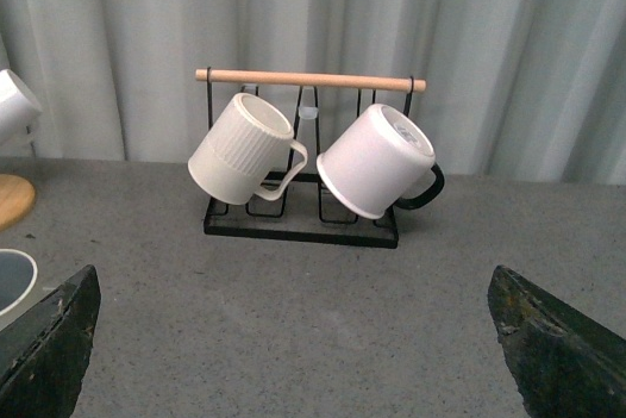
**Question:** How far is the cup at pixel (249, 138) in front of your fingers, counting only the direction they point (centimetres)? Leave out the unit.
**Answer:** 35.0

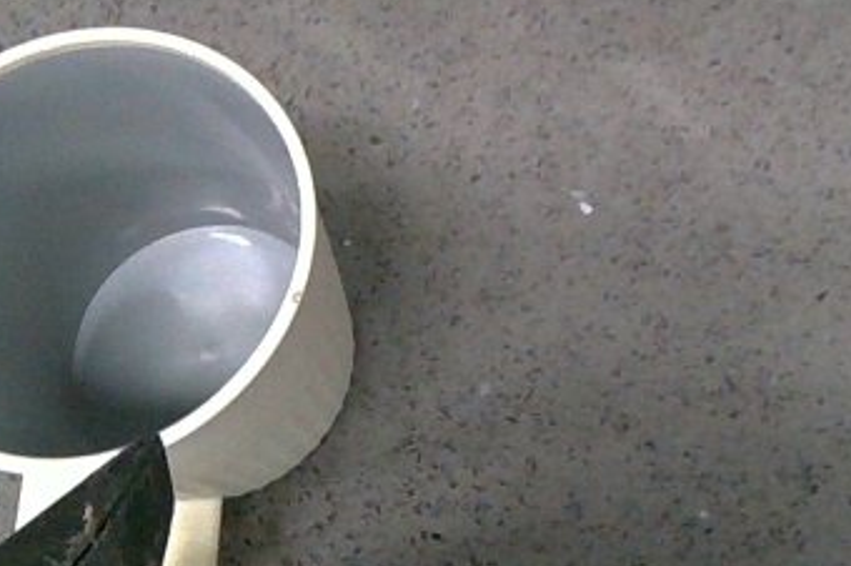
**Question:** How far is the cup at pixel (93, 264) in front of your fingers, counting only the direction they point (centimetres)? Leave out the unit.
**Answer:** 14.4

